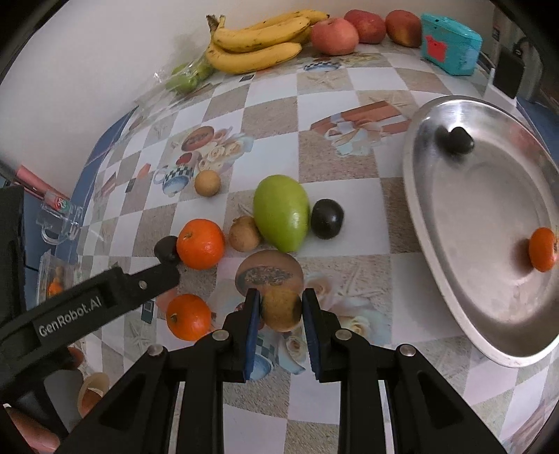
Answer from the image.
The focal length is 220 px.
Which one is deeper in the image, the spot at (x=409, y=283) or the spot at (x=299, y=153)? The spot at (x=299, y=153) is the more distant one.
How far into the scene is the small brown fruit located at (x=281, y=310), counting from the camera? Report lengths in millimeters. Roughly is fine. The depth is 109 millimetres.
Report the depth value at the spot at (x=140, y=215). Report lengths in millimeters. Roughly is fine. Close to 235 millimetres.
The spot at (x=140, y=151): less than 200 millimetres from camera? No
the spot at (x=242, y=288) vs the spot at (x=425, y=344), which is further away The spot at (x=242, y=288) is farther.
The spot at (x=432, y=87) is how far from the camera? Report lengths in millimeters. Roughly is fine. It's 159 millimetres away.
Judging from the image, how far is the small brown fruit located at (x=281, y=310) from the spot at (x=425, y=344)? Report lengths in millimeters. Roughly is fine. Around 102 millimetres.
